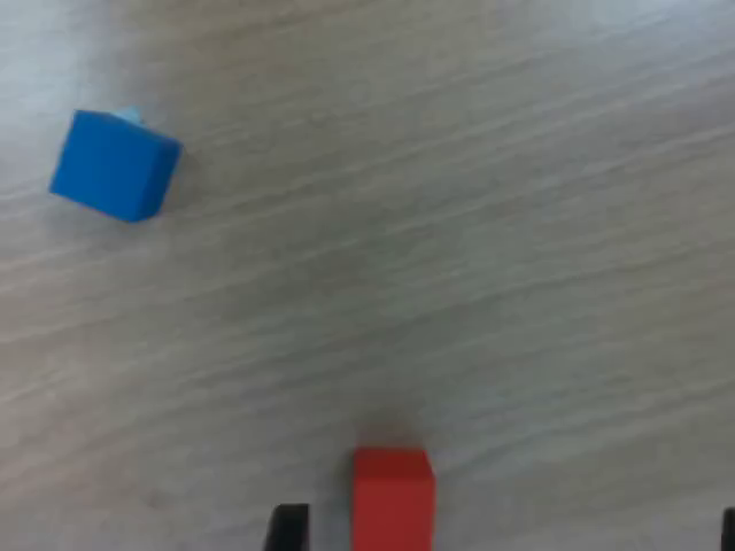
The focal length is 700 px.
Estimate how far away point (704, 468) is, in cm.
25.3
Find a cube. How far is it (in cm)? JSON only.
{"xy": [116, 167], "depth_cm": 20.3}
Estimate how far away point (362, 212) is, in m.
0.235
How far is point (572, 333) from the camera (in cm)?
24.4
